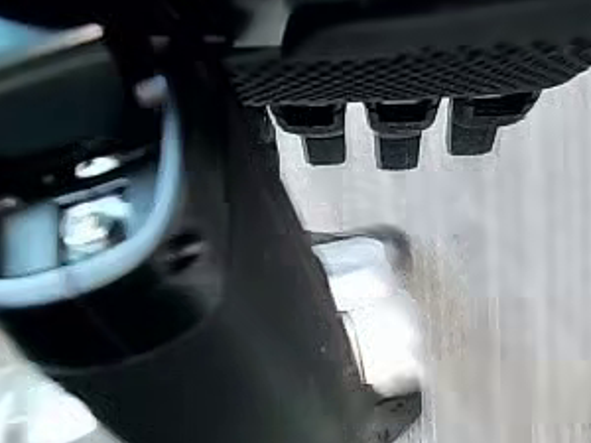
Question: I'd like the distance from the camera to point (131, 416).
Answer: It's roughly 6.4 cm from the lens.

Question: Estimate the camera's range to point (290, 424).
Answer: It's roughly 7.4 cm from the lens.

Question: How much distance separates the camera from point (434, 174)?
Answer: The depth is 65.4 cm.

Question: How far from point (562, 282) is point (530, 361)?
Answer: Around 9.9 cm, point to point.

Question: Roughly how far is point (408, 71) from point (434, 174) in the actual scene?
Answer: Straight line: 59.2 cm.

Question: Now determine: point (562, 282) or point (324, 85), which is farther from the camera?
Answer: Looks like point (562, 282).

